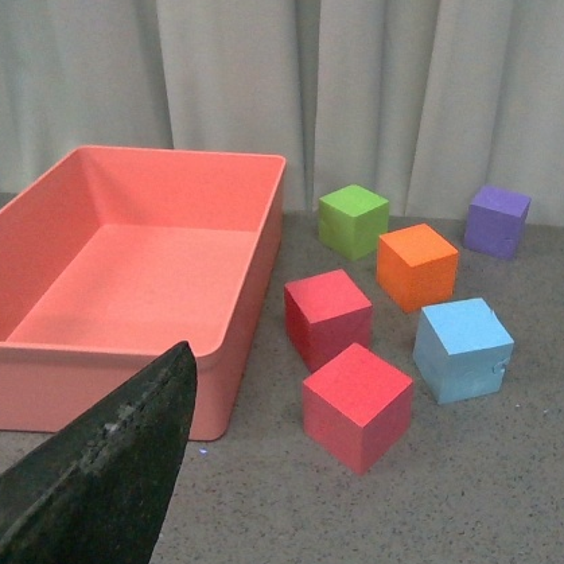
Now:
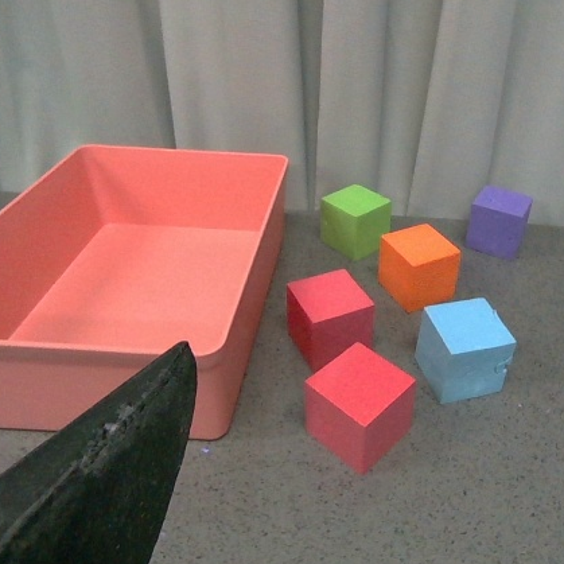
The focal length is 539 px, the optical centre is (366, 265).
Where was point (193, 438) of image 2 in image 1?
[191, 438]
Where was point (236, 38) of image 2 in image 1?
[233, 38]
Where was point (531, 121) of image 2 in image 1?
[528, 121]
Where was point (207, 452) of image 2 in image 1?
[205, 453]
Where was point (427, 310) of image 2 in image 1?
[425, 310]
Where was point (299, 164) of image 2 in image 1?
[297, 165]
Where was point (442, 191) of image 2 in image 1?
[440, 191]
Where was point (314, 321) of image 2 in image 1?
[312, 321]
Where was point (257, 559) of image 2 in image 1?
[255, 560]
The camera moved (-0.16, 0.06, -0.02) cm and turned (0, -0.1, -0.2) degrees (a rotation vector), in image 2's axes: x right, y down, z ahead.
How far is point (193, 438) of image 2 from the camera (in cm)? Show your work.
Match in image 1: (191, 438)
Lens distortion: small
Without the rotation = (191, 438) rotated by (0, 0.1, 0.2) degrees = (191, 437)
Shift in x = 191 - 193 = -2 px, too small to triangulate
Estimated depth ≈ 40.7 cm
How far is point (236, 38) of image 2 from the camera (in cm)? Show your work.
Match in image 1: (233, 38)
Lens distortion: small
Without the rotation = (233, 38) rotated by (0, 0.1, 0.2) degrees = (235, 38)
Shift in x = 235 - 236 = -1 px, too small to triangulate
Estimated depth ≈ 61.0 cm
